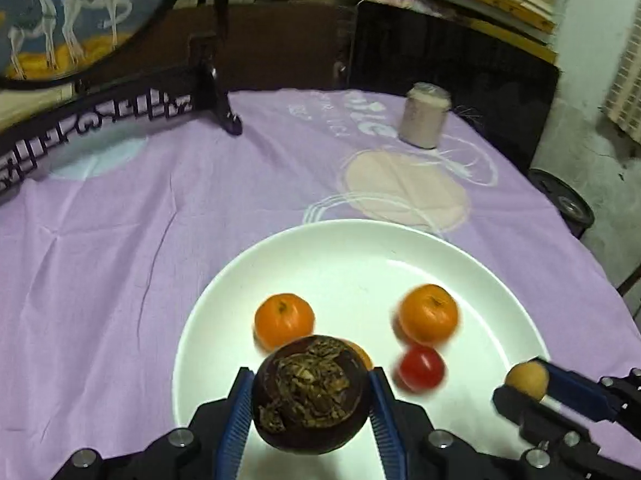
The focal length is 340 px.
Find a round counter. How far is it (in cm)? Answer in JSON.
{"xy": [53, 326], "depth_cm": 20.4}
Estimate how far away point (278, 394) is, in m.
0.102
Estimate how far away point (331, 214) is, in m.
0.319
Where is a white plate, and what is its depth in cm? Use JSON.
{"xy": [501, 293], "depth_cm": 23.8}
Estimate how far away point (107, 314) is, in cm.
21.8
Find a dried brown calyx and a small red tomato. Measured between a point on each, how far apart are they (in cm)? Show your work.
Dried brown calyx: at (311, 394), depth: about 10.0 cm
Small red tomato: at (421, 369), depth: about 19.4 cm
Difference in the image plane: about 7.1 cm
Depth difference = 19.4 - 10.0 = 9.4 cm
Distance = sqrt(difference in the image plane^2 + depth difference^2) = sqrt(7.1^2 + 9.4^2) = 11.8 cm
